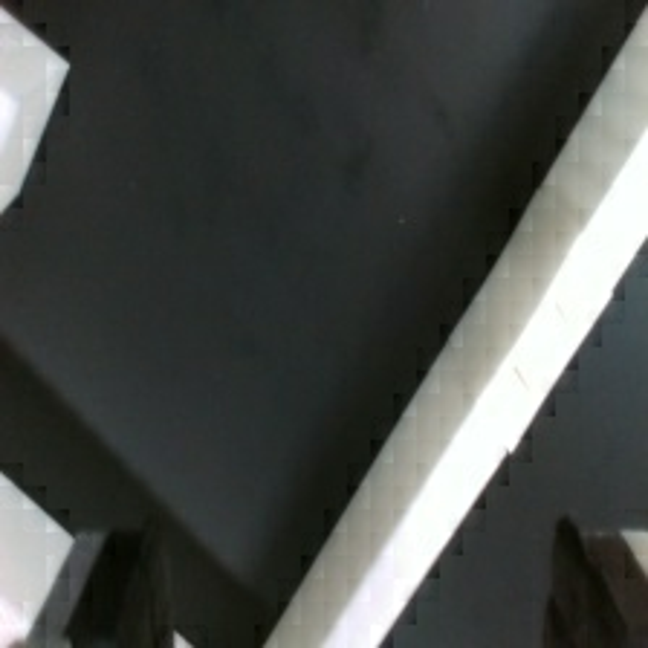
- Camera distance of the spot at pixel (559,134), in centimeters? A rough figure will do.
- 19 cm.
- Please estimate how far the spot at pixel (284,180) lies from the spot at pixel (157,192). Measure in centimeters. A rough figure will do.
- 5 cm.
- Find the distance between the spot at pixel (50,452) and the camera. Measure in centimeters. A rough figure will do.
- 20 cm.
- I'm trying to tell which is farther from the camera, the spot at pixel (157,192) or the spot at pixel (337,383).
- The spot at pixel (337,383).
